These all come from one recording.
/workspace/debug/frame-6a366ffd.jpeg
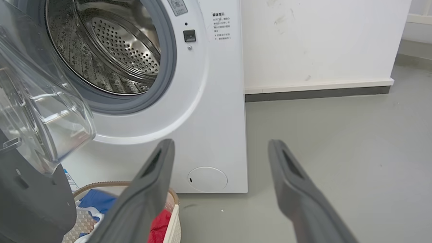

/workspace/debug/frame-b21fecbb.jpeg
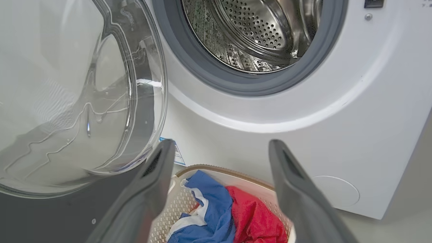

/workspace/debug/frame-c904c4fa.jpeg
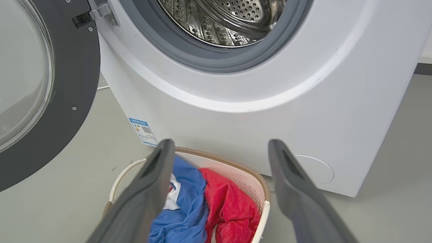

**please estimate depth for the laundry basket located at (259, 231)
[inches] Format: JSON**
{"answer_in": 14.2}

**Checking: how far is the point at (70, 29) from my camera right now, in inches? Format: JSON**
{"answer_in": 16.3}

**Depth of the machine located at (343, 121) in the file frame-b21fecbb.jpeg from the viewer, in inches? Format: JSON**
{"answer_in": 16.0}

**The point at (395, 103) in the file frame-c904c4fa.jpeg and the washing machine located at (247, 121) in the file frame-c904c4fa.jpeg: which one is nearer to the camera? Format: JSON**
{"answer": "point at (395, 103) in the file frame-c904c4fa.jpeg"}

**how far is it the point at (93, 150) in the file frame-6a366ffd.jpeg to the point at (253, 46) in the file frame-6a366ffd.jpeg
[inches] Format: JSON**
{"answer_in": 29.6}

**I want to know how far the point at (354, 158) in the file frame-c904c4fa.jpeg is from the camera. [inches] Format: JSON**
{"answer_in": 17.2}

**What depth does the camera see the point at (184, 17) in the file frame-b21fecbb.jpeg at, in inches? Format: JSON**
{"answer_in": 20.4}

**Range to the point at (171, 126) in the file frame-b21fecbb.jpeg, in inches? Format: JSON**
{"answer_in": 25.6}

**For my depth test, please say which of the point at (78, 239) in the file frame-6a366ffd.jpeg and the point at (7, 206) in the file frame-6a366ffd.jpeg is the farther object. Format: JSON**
{"answer": "point at (78, 239) in the file frame-6a366ffd.jpeg"}

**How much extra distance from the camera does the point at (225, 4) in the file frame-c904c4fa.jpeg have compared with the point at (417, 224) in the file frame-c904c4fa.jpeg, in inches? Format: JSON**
{"answer_in": 10.4}

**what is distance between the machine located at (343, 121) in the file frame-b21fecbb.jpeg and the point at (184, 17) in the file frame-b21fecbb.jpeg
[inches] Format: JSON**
{"answer_in": 15.0}

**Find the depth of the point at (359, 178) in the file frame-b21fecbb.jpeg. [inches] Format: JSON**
{"answer_in": 18.4}

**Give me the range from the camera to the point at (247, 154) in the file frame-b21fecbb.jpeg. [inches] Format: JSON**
{"answer_in": 22.8}

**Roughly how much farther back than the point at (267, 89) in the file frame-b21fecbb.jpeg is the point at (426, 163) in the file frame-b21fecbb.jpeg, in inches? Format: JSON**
{"answer_in": 7.0}

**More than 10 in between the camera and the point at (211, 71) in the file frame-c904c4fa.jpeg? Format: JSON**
{"answer": true}

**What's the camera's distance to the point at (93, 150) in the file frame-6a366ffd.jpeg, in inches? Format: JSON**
{"answer_in": 24.8}

